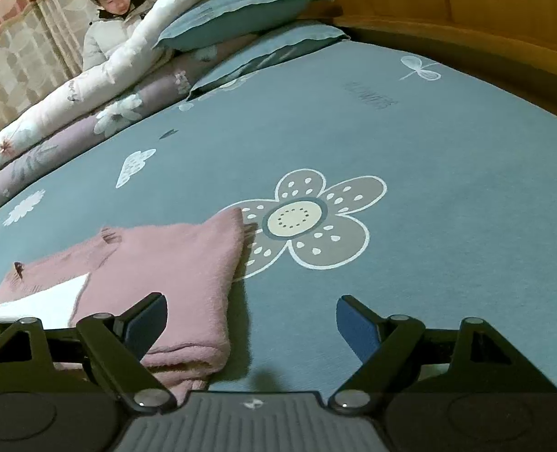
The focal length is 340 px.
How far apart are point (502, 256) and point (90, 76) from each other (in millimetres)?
992

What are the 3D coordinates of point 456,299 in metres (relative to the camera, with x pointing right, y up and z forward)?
(0.105, -0.043, 0.177)

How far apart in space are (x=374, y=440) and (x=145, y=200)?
0.425 m

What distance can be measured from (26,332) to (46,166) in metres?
1.017

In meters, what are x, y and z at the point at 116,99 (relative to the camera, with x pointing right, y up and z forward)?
(-0.448, 0.354, 0.825)

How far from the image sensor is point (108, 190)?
0.503 m

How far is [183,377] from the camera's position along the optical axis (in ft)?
0.603

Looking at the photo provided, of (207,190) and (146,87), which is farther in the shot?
(146,87)

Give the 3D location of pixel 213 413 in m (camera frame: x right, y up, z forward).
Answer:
(-0.011, -0.032, 0.051)

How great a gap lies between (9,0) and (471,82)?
2.751m

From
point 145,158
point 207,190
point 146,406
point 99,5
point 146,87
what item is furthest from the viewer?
point 99,5

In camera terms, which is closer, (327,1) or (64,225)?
(64,225)

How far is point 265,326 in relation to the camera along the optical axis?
0.698 feet

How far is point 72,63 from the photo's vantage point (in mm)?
1827

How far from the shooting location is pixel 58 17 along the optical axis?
1611mm

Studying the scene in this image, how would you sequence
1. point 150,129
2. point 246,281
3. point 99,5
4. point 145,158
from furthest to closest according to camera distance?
point 99,5 → point 150,129 → point 145,158 → point 246,281

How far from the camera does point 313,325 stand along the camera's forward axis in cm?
20.2

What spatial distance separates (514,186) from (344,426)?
0.832 feet

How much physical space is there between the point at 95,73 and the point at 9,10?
1890 millimetres

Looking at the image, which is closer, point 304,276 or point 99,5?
point 304,276

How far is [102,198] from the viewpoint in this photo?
1.596ft

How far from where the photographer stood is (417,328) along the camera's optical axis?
0.301ft

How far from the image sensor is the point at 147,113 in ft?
2.771
